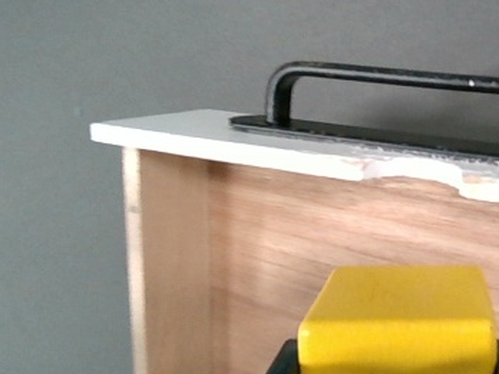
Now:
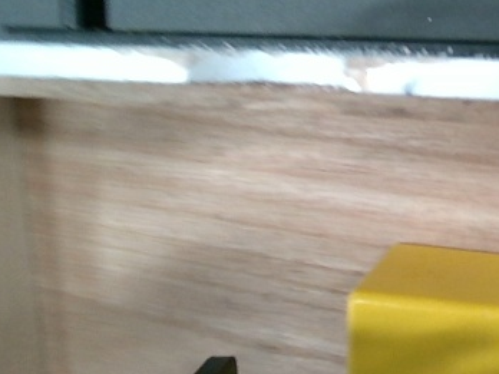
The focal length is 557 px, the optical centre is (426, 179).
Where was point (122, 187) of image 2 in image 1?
[281, 220]
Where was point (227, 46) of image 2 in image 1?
[380, 150]
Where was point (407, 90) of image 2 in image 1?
out of view
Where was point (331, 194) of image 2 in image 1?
[433, 240]
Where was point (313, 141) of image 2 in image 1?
[422, 201]
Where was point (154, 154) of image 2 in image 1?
[306, 200]
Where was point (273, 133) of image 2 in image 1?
[393, 194]
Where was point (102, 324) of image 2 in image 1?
[255, 316]
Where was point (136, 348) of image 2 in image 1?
[279, 336]
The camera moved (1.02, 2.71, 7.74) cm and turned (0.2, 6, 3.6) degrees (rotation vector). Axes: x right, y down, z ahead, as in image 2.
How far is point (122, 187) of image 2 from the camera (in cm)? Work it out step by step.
In image 1: (281, 220)
Lens distortion: small
Corrected for the turn = (281, 220) rotated by (-0.2, -6, -3.6) degrees = (220, 235)
Shift in x = 220 - 122 = 98 px
Pixels from centre = 220 - 426 = -206 px
Depth = (focal length × move right - pixels from centre × move ahead) / shift = (557 × 1.02 - (-206) × 7.74) / 98 = (568.14 - (-1594.44)) / 98 = 2162.58 / 98 = 22.1 cm
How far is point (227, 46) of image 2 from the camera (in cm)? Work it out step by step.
In image 1: (380, 150)
Lens distortion: small
Corrected for the turn = (380, 150) rotated by (-0.2, -6, -3.6) degrees = (319, 156)
Shift in y = 156 - 46 = 110 px
Pixels from centre = 156 - 179 = -23 px
Depth = (focal length × move down - pixels from centre × move ahead) / shift = (557 × 2.71 - (-23) × 7.74) / 110 = (1509.47 - (-178.02)) / 110 = 1687.49 / 110 = 15.3 cm
